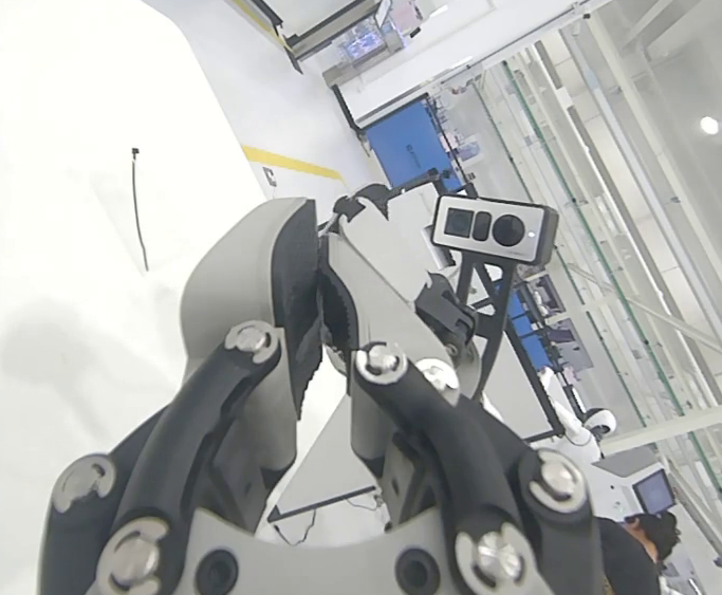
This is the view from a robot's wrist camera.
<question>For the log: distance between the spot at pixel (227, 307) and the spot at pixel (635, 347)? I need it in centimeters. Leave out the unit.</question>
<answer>522.9</answer>
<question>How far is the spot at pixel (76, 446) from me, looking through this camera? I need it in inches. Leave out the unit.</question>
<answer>10.8</answer>
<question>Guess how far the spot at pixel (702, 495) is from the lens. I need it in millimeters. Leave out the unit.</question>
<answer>4821</answer>
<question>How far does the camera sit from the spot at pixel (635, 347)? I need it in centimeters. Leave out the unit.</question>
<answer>470.8</answer>
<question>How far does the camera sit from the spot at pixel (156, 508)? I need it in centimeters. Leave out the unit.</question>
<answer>6.9</answer>
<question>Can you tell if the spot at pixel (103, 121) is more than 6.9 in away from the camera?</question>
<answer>Yes.</answer>
